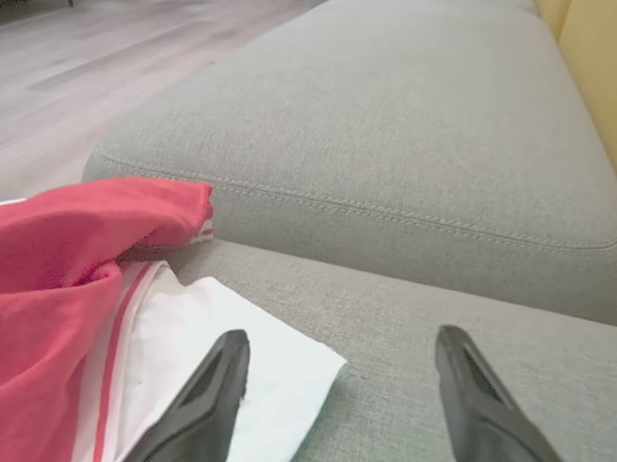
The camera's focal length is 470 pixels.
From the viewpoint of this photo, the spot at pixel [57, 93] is 1.623 m away.
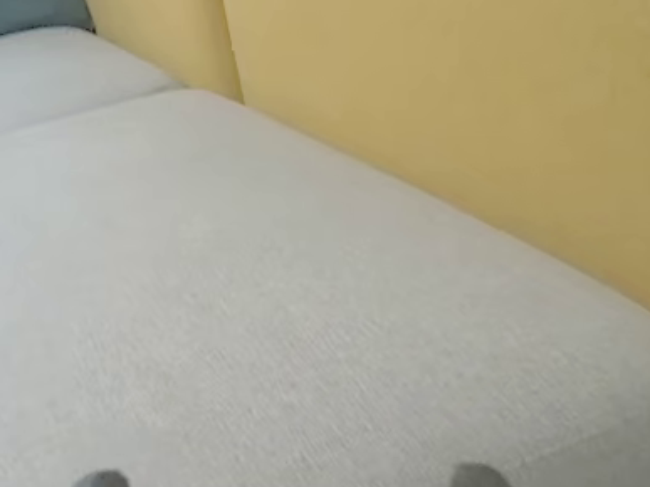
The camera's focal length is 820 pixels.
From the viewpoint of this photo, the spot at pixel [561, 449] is 0.461 m away.
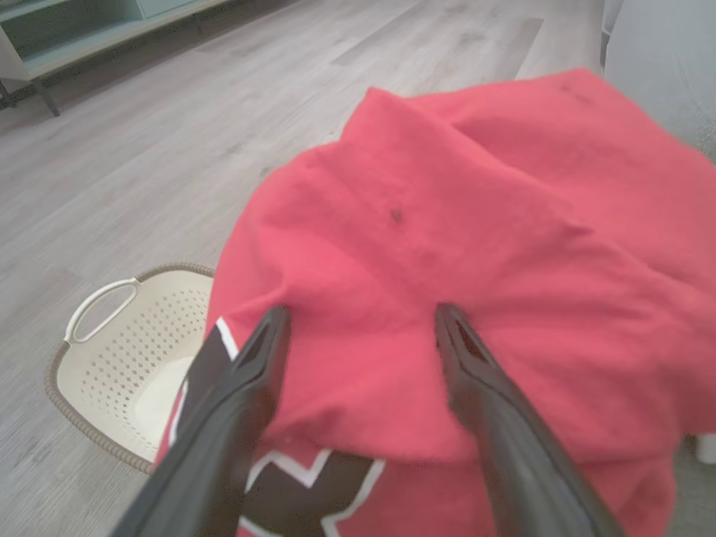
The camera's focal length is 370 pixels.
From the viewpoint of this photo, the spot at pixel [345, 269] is 0.104 m away.
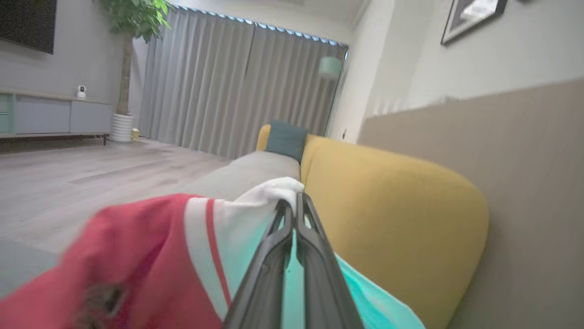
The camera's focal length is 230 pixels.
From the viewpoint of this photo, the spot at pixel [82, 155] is 2.077 m away.
